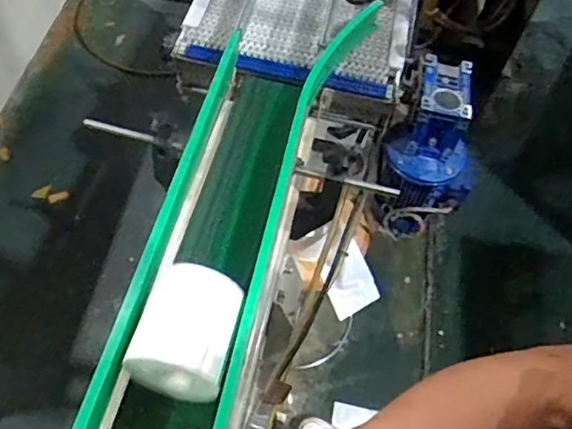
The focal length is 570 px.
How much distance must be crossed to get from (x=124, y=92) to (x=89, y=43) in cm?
42.6

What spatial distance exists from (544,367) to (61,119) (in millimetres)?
1712

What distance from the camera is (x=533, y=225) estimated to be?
1.677m

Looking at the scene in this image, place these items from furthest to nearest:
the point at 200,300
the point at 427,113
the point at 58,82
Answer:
the point at 58,82 > the point at 427,113 > the point at 200,300

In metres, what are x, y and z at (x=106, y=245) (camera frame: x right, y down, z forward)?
(-0.549, 0.096, 1.741)

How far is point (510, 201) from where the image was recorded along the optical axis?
1.671 m

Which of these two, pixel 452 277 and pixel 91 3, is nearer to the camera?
pixel 452 277

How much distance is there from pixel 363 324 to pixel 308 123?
2.545 feet

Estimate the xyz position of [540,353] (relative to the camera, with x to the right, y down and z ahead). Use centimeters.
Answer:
(18.4, 10.1, 41.5)

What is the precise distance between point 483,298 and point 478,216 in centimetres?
23.1

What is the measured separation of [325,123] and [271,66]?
0.138m

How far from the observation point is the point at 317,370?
1.469 m

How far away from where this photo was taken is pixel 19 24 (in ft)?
5.790

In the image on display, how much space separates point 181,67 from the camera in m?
1.031

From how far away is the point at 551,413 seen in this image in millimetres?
386

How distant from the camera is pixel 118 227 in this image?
1.756 m

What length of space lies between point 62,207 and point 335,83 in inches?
44.21

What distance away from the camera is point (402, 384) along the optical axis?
58.53 inches

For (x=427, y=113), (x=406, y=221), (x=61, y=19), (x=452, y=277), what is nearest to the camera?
(x=427, y=113)

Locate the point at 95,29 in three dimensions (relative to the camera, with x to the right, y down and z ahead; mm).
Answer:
(-736, -718, 2188)

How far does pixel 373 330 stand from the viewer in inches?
59.96

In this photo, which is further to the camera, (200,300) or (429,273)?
(429,273)

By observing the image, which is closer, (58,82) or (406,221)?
(406,221)
